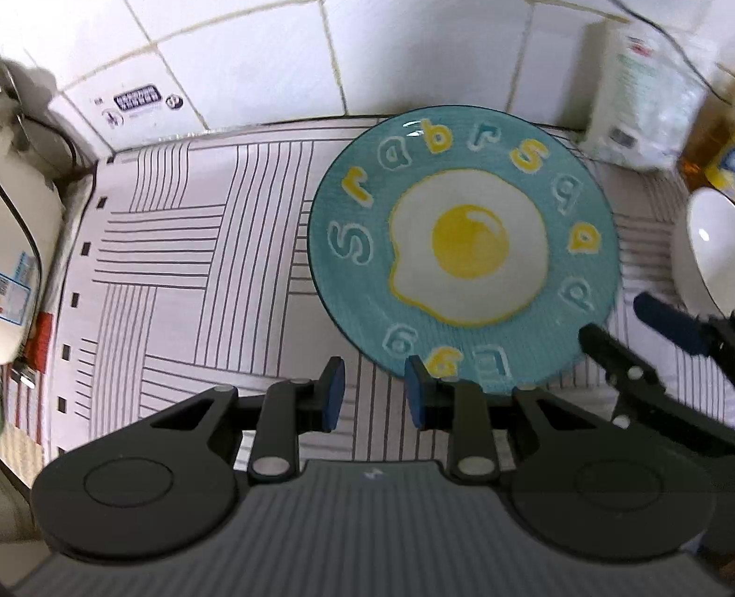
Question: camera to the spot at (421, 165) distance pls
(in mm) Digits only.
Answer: 235

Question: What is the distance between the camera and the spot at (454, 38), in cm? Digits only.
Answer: 20.2

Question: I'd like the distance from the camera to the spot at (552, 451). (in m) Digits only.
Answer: 0.061

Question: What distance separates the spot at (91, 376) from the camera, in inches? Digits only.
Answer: 9.8

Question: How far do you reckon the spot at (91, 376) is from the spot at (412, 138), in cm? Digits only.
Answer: 34.8

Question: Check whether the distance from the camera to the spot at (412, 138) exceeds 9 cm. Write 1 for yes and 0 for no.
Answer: 1

